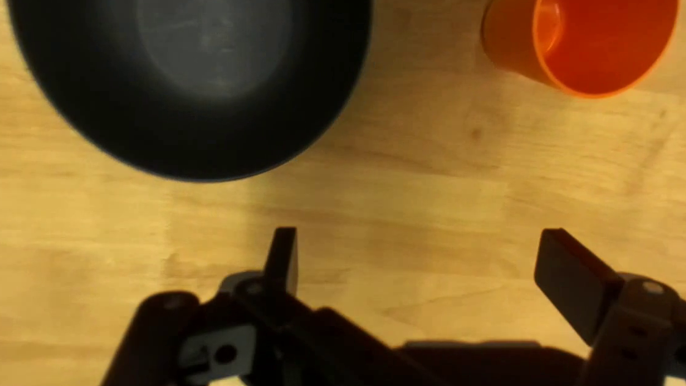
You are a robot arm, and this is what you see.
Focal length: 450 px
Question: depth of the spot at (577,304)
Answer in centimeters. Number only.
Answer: 13.6

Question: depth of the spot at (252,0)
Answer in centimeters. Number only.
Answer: 27.4

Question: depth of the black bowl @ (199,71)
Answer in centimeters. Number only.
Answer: 28.1

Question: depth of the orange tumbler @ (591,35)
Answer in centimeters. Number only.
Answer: 27.9

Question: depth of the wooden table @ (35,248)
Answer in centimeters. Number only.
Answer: 30.4

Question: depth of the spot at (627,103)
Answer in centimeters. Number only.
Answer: 32.6

